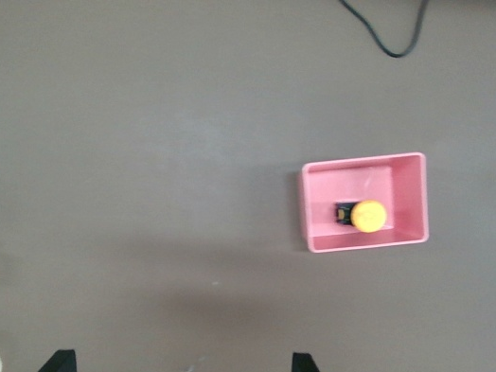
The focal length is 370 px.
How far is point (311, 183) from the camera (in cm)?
50.5
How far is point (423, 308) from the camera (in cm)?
52.2
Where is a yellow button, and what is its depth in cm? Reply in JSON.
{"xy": [367, 217], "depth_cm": 42.8}
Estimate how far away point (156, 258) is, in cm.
52.1
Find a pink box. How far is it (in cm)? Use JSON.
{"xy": [391, 179], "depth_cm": 50.2}
